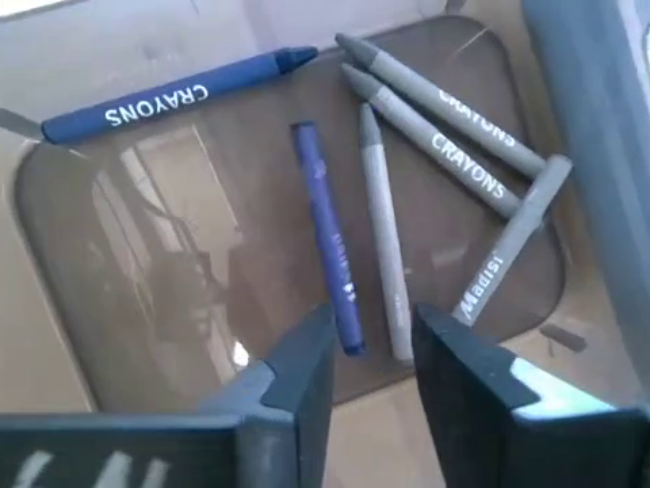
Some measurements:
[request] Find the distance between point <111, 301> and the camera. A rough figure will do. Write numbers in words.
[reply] one hundred forty-six millimetres
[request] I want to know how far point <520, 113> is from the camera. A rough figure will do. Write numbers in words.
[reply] one hundred fifty-four millimetres
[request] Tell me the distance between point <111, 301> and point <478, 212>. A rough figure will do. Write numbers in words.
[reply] one hundred twenty-nine millimetres
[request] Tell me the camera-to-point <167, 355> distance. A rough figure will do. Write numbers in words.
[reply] one hundred forty-nine millimetres
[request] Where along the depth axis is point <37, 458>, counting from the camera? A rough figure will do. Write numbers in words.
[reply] thirty-six millimetres
